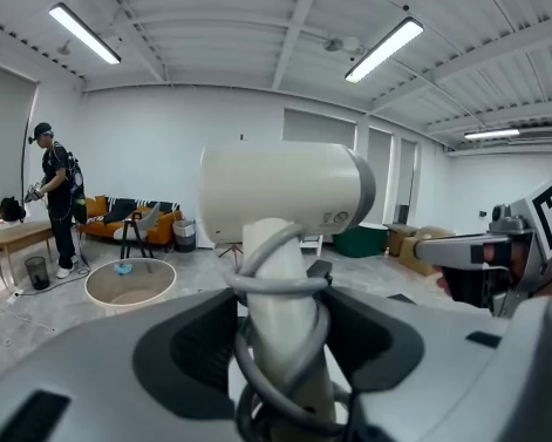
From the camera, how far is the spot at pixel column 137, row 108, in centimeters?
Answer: 214.7 centimeters from the camera.
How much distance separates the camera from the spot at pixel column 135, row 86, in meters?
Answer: 2.032 meters, roughly.
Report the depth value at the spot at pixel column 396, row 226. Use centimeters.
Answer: 300.6 centimeters or so.
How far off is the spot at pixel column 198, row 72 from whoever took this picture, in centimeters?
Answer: Around 210.2 centimeters.
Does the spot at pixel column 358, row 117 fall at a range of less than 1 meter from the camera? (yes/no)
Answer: No
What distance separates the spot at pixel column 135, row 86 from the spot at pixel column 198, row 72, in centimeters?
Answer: Looks like 119.7 centimeters.
